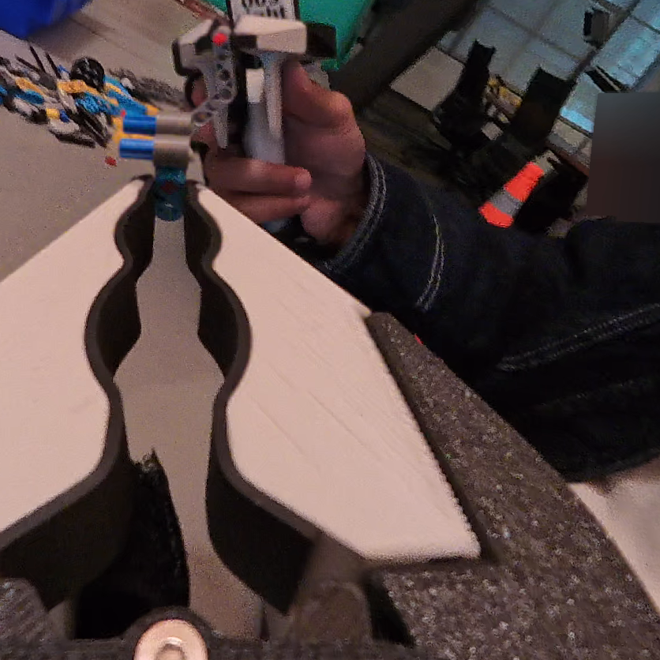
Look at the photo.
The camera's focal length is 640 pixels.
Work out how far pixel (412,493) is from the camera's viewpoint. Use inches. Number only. 3
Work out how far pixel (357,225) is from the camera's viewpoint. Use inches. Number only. 18
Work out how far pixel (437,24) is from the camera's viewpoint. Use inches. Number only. 42
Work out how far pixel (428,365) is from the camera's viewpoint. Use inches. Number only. 4
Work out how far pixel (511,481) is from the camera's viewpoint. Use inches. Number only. 3
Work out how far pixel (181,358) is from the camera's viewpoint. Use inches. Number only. 12
